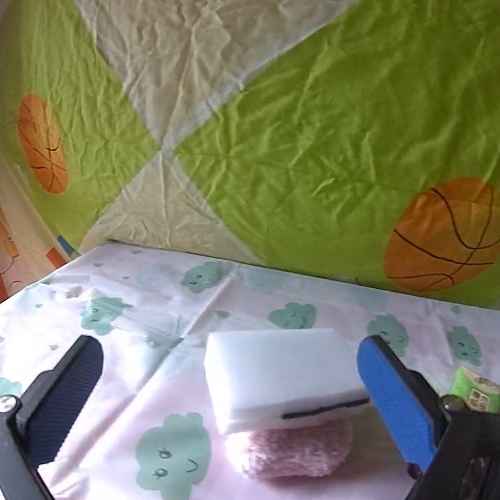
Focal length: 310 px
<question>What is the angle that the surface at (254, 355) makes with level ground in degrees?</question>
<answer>4°</answer>
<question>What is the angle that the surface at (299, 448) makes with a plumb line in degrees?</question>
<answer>60°</answer>
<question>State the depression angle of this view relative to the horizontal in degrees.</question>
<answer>24°</answer>
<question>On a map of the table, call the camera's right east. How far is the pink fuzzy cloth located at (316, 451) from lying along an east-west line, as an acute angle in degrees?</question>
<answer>5°</answer>
